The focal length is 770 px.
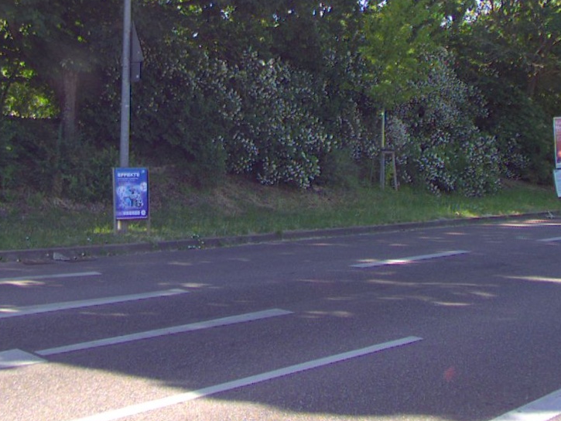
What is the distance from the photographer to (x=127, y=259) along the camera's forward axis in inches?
444

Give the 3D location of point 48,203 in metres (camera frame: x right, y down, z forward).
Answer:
(-4.61, -0.11, 14.85)

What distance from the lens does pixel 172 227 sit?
1414cm

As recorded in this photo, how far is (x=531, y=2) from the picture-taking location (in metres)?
36.0

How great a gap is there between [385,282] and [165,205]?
7675mm

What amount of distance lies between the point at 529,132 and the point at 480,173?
646cm

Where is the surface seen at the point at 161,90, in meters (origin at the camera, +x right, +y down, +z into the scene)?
(-3.03, -2.94, 19.40)

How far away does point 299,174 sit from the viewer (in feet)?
68.0

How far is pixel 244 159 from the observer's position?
20.2 meters

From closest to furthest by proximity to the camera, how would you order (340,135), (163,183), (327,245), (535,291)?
1. (535,291)
2. (327,245)
3. (163,183)
4. (340,135)

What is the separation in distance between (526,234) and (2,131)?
11.1 m

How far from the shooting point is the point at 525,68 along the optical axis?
3369 centimetres

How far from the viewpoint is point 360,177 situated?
77.7 ft

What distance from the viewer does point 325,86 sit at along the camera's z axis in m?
25.0

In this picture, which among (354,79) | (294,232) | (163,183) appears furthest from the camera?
(354,79)

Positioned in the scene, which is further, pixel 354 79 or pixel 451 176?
pixel 354 79

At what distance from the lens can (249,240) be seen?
563 inches

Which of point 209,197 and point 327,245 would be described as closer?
point 327,245

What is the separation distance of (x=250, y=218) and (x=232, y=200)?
217 centimetres

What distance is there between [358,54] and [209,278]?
18.3 m

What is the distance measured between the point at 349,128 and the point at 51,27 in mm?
13035

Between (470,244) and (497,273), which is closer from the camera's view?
(497,273)

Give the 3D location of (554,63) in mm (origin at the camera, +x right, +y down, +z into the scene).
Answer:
(11214, -5980, 34362)
